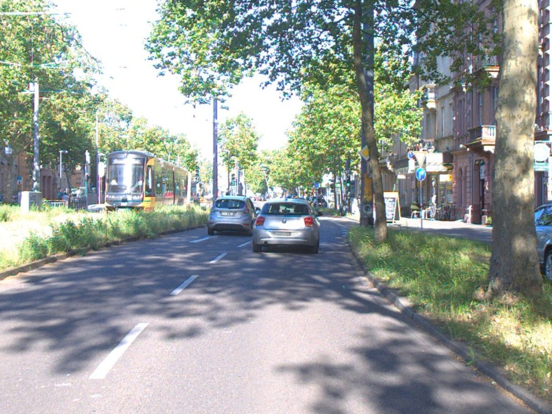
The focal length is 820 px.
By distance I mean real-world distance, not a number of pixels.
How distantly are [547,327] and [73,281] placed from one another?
8.33 meters

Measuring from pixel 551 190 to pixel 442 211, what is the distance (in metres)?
18.7

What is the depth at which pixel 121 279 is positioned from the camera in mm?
14791

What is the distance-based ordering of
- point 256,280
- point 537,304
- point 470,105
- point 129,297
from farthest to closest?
point 470,105, point 256,280, point 129,297, point 537,304

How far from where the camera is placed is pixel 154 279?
14839mm

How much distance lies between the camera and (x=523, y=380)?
22.1 ft

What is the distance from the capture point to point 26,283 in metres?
13.8

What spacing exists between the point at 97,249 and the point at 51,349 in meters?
13.0

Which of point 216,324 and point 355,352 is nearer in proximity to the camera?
point 355,352

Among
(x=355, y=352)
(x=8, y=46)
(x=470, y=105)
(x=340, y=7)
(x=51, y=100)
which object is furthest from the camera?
(x=51, y=100)

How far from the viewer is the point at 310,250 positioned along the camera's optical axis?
2270 cm

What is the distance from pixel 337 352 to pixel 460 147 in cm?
4607

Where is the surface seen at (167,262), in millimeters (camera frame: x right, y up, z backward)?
(-2450, -1193, -18424)

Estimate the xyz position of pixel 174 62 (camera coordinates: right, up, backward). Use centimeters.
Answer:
(-510, 694, -4109)

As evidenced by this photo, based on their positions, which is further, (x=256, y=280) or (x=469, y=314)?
(x=256, y=280)

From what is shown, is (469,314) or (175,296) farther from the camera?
(175,296)

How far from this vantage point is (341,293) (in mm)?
13407

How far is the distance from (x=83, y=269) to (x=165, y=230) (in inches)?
531

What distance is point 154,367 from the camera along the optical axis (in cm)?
730

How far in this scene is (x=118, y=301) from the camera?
11.8 meters

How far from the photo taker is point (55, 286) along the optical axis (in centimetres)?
1358

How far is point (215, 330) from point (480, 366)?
10.4 ft

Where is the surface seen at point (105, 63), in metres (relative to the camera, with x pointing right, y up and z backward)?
(-16.58, 13.24, -79.14)
